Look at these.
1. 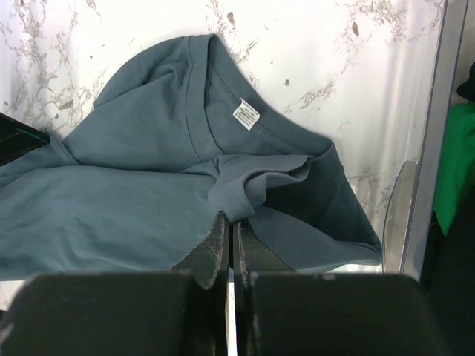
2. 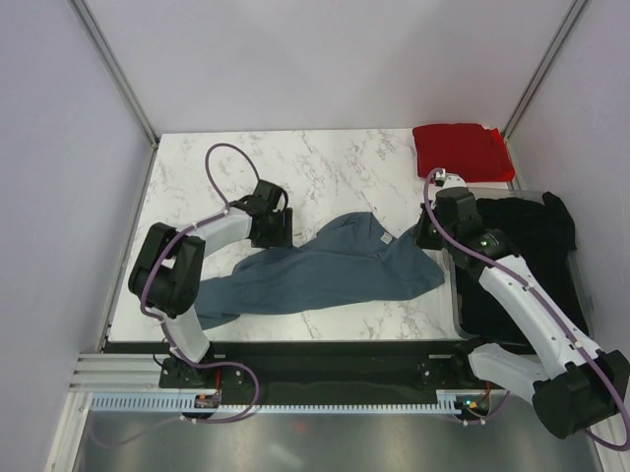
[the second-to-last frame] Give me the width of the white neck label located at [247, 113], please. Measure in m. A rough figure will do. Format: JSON {"estimate_m": 0.03}
